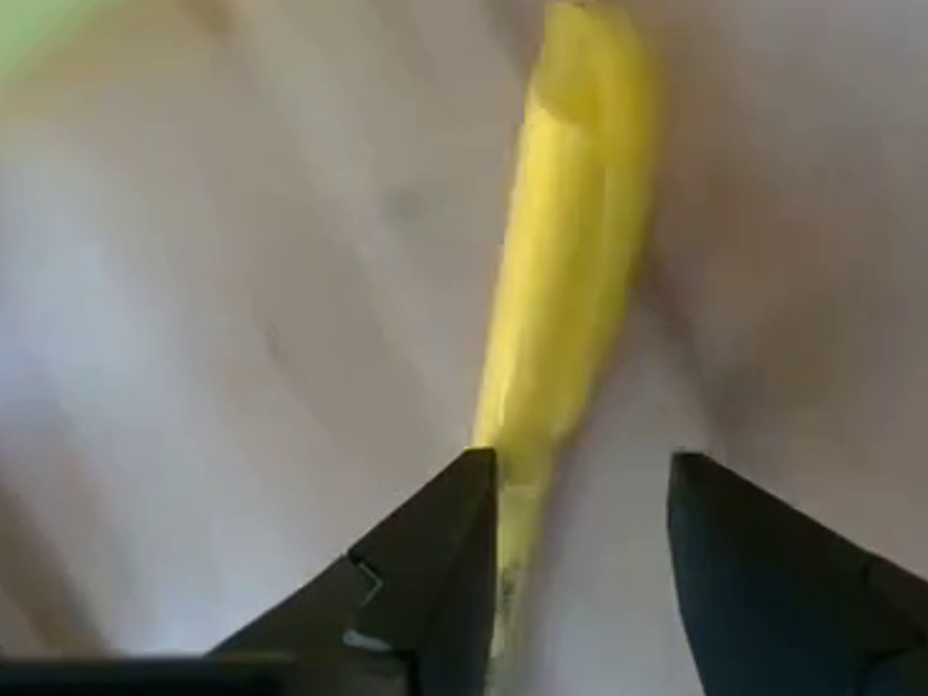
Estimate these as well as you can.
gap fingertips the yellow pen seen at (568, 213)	4 cm
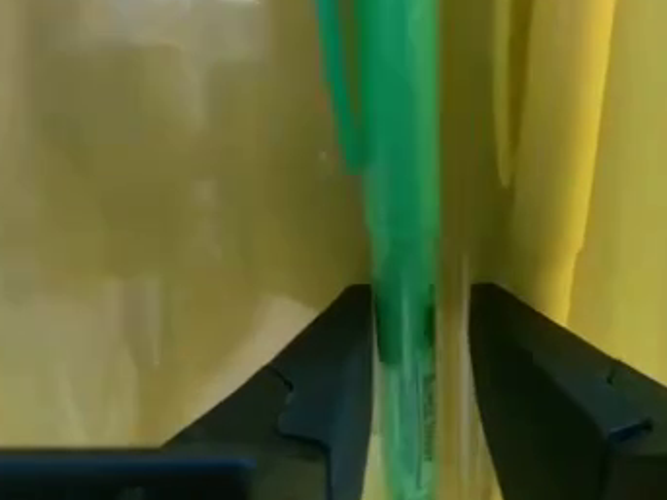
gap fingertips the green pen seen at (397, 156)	3 cm
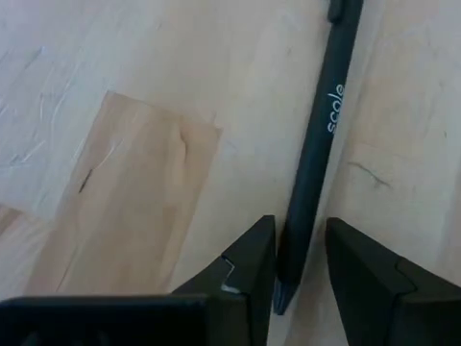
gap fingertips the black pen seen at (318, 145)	3 cm
